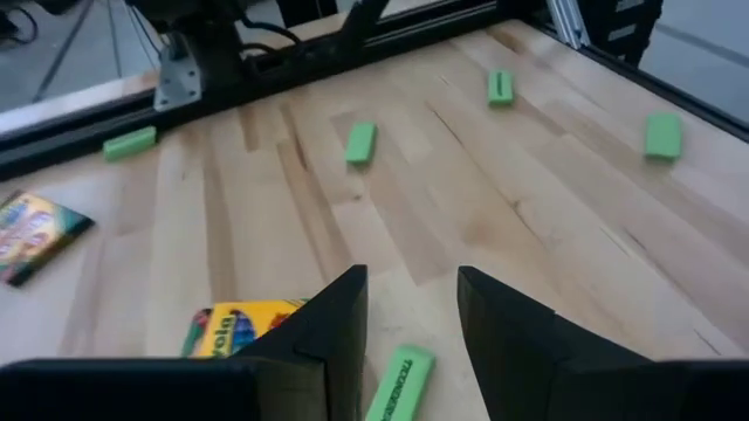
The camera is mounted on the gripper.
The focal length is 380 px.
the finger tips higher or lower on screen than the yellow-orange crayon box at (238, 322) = higher
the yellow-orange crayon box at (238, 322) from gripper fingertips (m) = 0.16
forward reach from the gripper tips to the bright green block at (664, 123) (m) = 0.21
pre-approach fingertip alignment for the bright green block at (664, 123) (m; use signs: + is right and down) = 0.21, -0.02
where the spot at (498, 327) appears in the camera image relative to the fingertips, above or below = below
